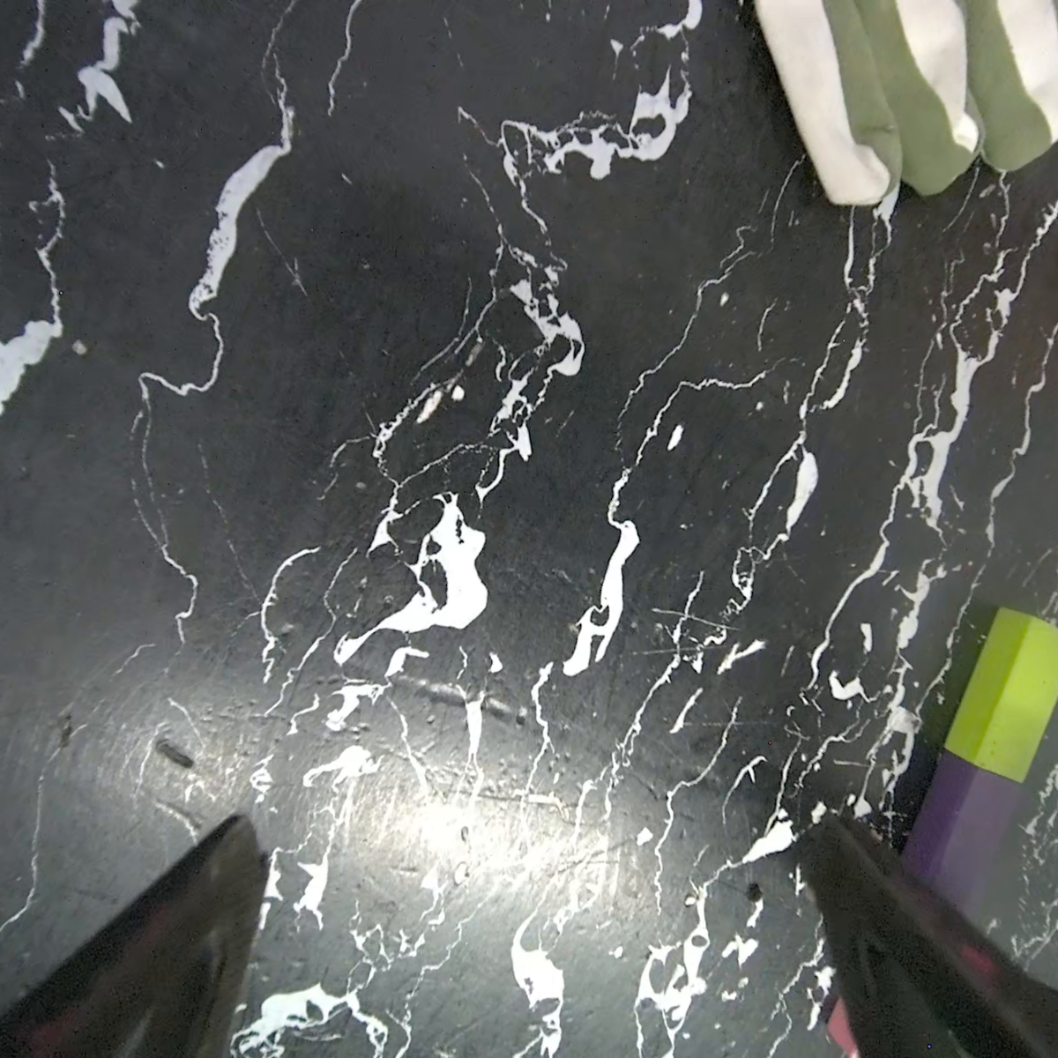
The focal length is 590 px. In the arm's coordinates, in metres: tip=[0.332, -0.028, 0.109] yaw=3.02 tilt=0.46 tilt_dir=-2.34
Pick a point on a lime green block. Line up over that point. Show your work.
Lime green block: at (1022, 666)
Spot straight below the gripper: (462, 650)
Offset right in the picture ~ 0.218 m
Offset up in the picture ~ -0.022 m
Picture right, in the arm's axes = (cos(yaw), sin(yaw)) = (cos(3.02), sin(3.02)) = (-0.993, 0.121)
Picture up, in the arm's axes = (-sin(yaw), cos(yaw)) = (-0.121, -0.993)
Move = offset right * picture right + offset up * picture up = 0.218 * (-0.993, 0.121) + (-0.022) * (-0.121, -0.993) = (-0.214, 0.048) m
New position = tip + move = (0.332, -0.028) + (-0.214, 0.048) = (0.118, 0.020) m
Length of the move = sqrt((-0.214)**2 + 0.048**2) = 0.219 m
Lined up before the move (within 0.02 m)? 0.219 >= 0.02, so no
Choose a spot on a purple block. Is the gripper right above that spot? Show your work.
Purple block: at (951, 850)
Spot straight below the gripper: (462, 650)
Offset right in the picture ~ 0.189 m
Offset up in the picture ~ -0.090 m
Picture right, in the arm's axes = (cos(yaw), sin(yaw)) = (cos(3.02), sin(3.02)) = (-0.993, 0.121)
Picture up, in the arm's axes = (-sin(yaw), cos(yaw)) = (-0.121, -0.993)
Move = offset right * picture right + offset up * picture up = 0.189 * (-0.993, 0.121) + (-0.090) * (-0.121, -0.993) = (-0.177, 0.112) m
New position = tip + move = (0.332, -0.028) + (-0.177, 0.112) = (0.155, 0.084) m
Length of the move = sqrt((-0.177)**2 + 0.112**2) = 0.209 m
Lined up (within 0.02 m)? 0.209 >= 0.02, so no
